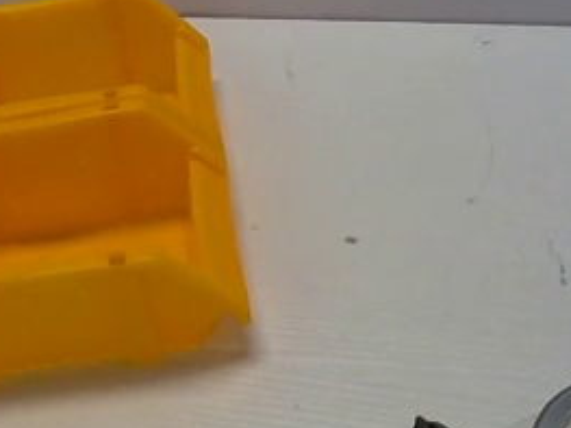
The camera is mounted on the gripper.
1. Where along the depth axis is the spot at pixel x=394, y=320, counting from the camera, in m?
0.439 metres from the camera.
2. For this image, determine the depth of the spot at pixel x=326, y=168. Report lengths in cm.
It's about 52.8 centimetres away.
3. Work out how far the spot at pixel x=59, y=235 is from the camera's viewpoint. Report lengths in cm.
Roughly 49.7 centimetres.
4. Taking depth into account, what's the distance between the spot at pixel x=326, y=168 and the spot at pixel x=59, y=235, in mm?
Roughly 165 millimetres.
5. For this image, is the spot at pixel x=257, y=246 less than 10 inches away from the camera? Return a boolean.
false
